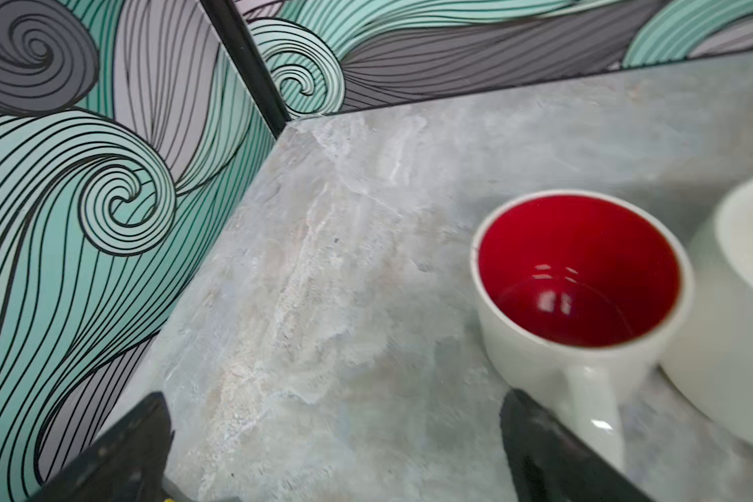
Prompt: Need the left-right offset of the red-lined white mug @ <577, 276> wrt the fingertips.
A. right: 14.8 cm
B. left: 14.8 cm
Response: A.

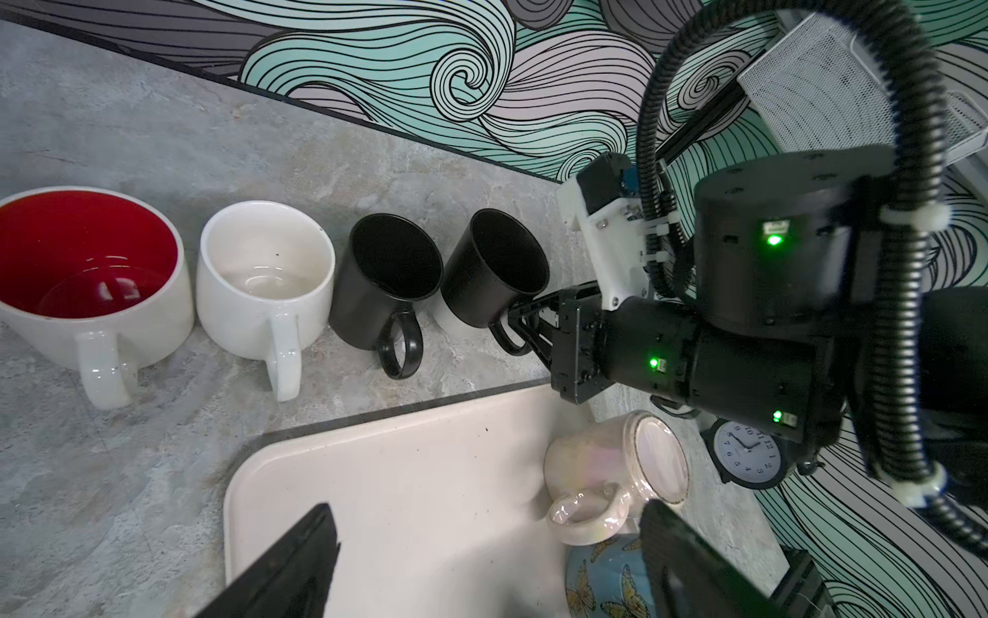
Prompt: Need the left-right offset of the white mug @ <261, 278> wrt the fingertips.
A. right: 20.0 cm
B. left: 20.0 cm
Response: B.

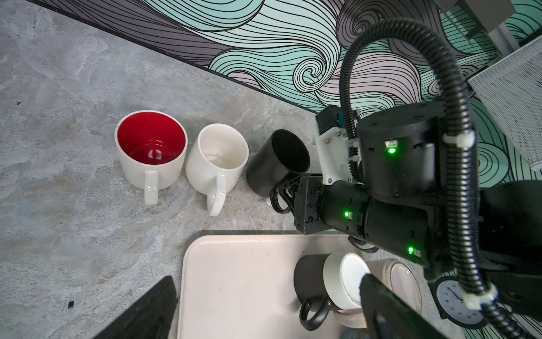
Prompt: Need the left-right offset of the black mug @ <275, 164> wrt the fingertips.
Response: Right: 1.6 cm.

